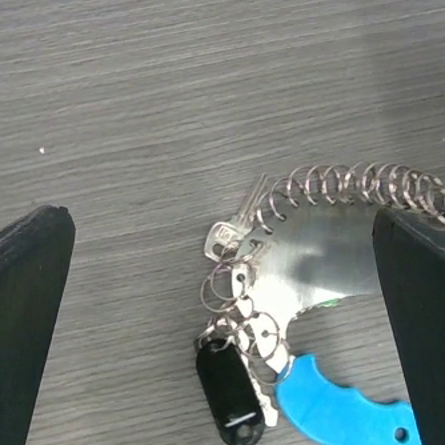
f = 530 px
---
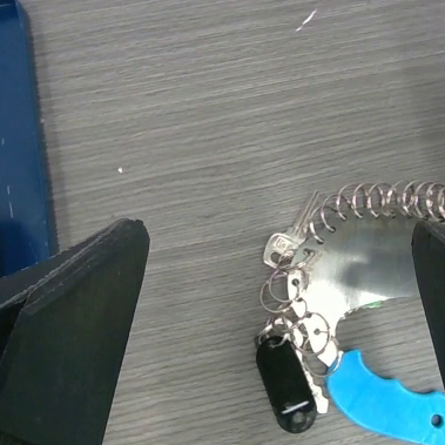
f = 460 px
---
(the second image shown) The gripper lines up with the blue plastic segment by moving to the right.
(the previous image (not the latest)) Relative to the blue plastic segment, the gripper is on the left.
